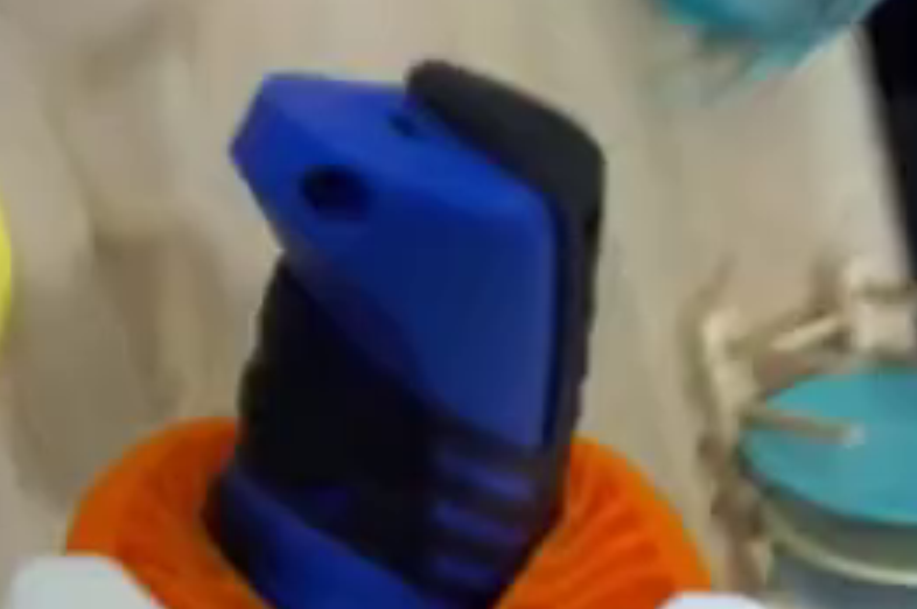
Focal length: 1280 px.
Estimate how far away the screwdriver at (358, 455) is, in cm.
15.8
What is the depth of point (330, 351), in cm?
15.2
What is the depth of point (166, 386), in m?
0.41
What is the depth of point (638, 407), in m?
0.49
